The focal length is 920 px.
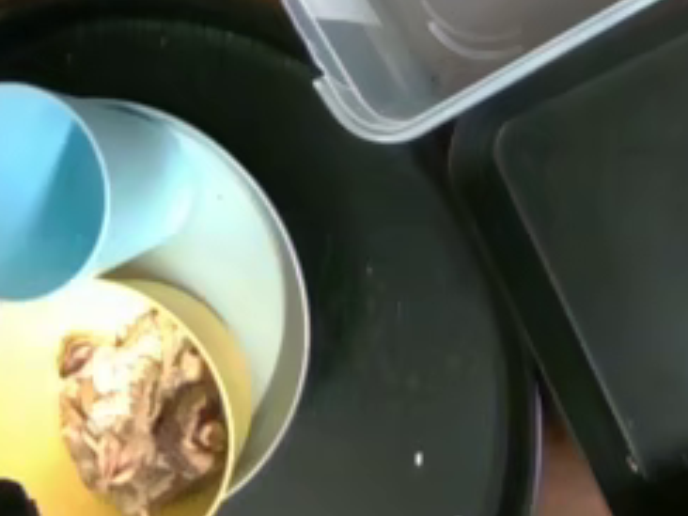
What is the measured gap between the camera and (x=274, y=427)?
394mm

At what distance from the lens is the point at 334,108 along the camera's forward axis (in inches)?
10.96

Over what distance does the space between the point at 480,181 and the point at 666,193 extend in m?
0.07

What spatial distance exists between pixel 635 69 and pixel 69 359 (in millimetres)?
276

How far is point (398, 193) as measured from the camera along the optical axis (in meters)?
0.38

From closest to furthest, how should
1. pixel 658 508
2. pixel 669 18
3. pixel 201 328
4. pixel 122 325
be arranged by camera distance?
pixel 669 18 → pixel 658 508 → pixel 201 328 → pixel 122 325

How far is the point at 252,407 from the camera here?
0.40m

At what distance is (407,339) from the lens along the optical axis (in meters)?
0.39

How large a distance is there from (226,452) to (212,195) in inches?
4.28

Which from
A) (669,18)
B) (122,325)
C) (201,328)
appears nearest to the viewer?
(669,18)

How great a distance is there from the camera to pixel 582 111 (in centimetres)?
35.1

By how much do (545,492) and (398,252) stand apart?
4.67 inches

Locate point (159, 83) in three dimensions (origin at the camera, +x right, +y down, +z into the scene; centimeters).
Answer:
(-7.9, -7.7, 41.0)

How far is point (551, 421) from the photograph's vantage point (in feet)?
1.24

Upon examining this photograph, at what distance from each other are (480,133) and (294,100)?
0.273 feet

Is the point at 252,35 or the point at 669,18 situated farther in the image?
the point at 252,35

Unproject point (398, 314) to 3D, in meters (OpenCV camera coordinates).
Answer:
(0.025, 0.024, 0.392)

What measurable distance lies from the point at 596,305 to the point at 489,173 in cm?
6.9

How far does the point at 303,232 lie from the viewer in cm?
40.1

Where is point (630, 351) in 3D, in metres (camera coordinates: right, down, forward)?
(0.117, 0.038, 0.362)

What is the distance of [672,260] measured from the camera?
0.35 metres

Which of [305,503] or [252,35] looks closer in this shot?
[252,35]

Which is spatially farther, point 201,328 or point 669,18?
point 201,328
